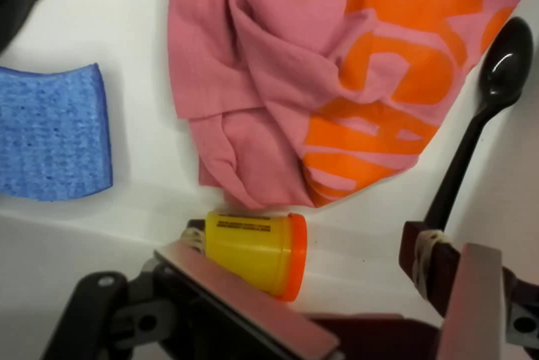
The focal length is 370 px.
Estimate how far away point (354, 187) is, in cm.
20.8
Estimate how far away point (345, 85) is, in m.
0.171
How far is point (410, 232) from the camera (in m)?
0.154
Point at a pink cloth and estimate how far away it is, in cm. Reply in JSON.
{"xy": [254, 105], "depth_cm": 18.9}
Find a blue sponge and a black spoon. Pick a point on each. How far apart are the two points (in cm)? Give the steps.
Blue sponge: pixel (9, 130), depth: about 17.7 cm
Black spoon: pixel (458, 156), depth: about 24.3 cm
Gap across the image: about 25.7 cm
Depth gap = 24.3 - 17.7 = 6.6 cm
Total distance = sqrt(gap across the image^2 + depth gap^2) = sqrt(25.7^2 + 6.6^2) = 26.5 cm
